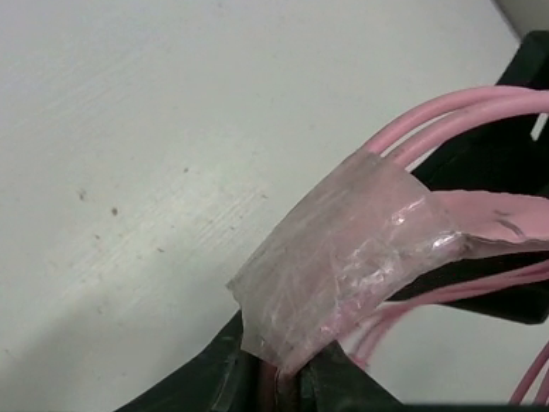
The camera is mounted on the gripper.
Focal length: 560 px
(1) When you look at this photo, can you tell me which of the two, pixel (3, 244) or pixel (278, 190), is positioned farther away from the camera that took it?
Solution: pixel (278, 190)
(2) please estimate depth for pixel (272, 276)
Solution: 11.8 cm
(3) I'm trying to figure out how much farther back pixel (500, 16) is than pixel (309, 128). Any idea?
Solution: 15.8 cm
